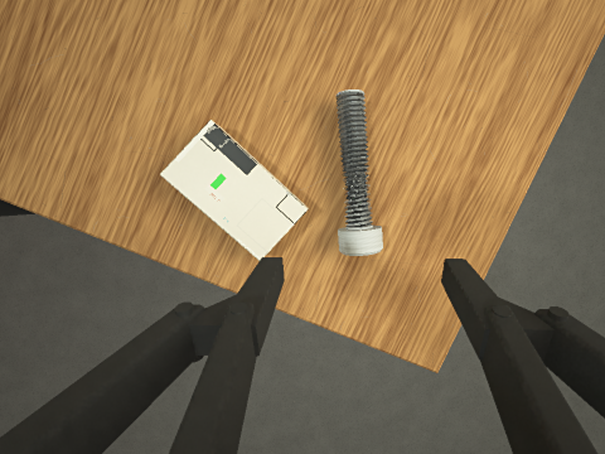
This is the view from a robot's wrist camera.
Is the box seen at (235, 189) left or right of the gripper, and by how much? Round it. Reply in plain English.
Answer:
8cm to the left, roughly.
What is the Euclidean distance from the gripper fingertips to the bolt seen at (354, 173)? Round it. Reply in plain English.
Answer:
Something like 10cm.
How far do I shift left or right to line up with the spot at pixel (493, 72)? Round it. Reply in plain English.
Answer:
Looks like 10cm to the right.
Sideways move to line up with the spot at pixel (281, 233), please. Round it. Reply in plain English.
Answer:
About 5cm to the left.
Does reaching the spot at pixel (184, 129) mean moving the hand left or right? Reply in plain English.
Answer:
I'd say left.
